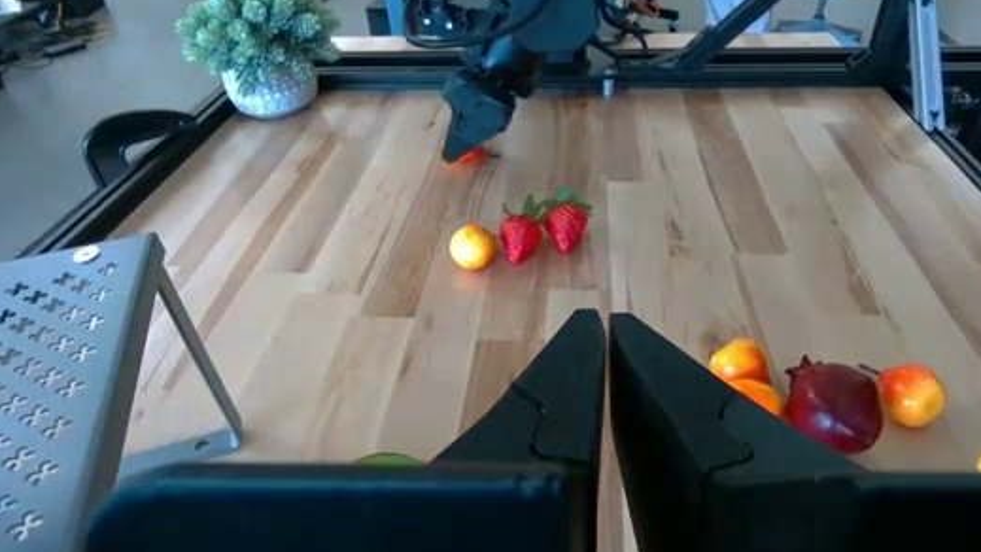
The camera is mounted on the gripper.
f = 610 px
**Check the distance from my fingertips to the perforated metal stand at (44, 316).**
22.3 cm

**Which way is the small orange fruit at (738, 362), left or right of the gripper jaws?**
Right

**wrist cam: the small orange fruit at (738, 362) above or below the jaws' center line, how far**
12.3 cm down

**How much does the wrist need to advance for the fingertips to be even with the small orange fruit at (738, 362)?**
20.1 cm

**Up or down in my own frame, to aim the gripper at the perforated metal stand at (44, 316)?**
Down

